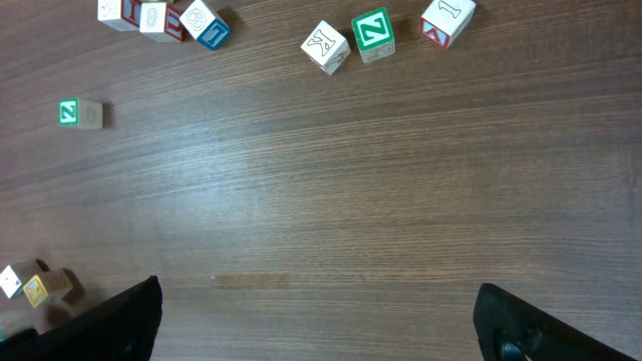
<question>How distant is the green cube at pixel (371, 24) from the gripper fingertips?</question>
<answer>24.3 centimeters</answer>
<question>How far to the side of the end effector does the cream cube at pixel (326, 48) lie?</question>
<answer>right 0.6 centimeters</answer>
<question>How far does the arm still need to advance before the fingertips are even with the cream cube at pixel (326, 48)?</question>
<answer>22.9 centimeters</answer>
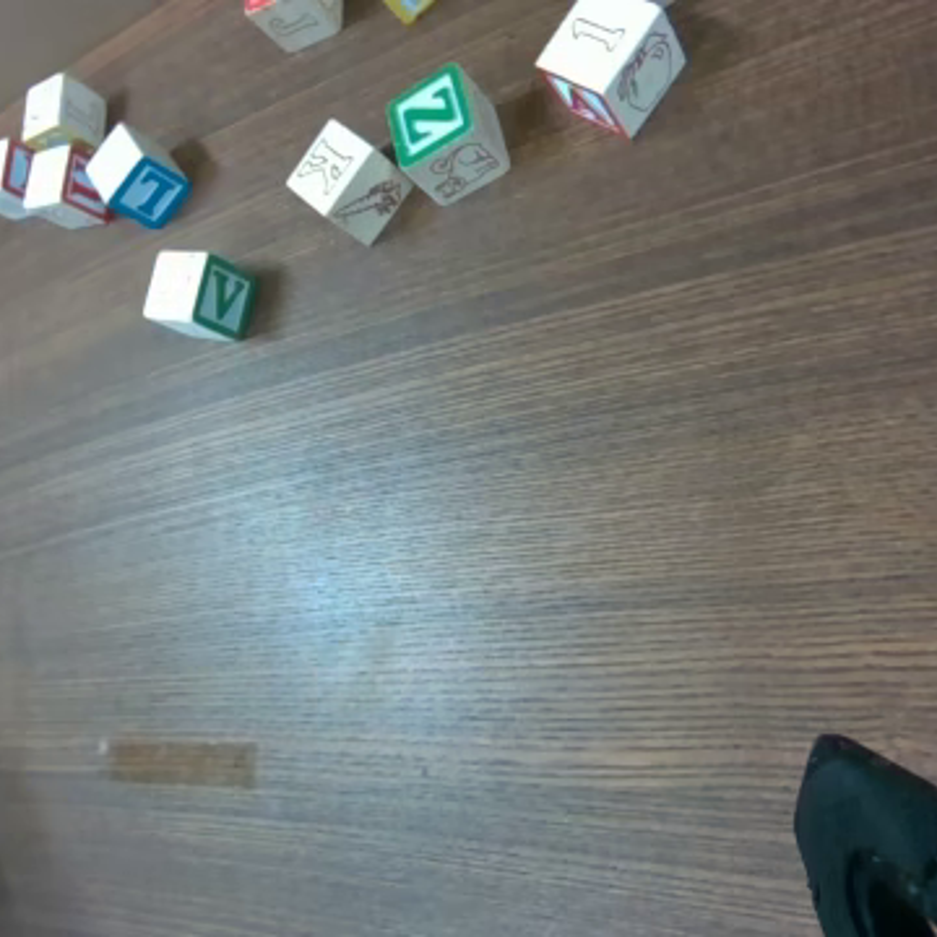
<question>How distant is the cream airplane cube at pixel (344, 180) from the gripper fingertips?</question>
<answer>25.2 centimeters</answer>
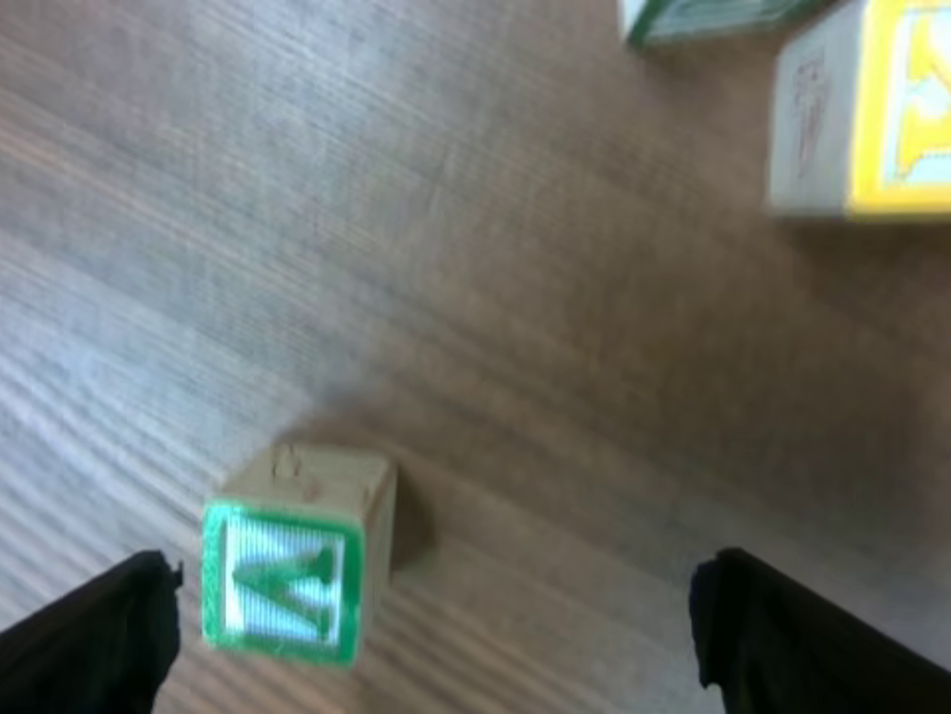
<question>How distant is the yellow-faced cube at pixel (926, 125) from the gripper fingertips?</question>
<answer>9.4 centimeters</answer>
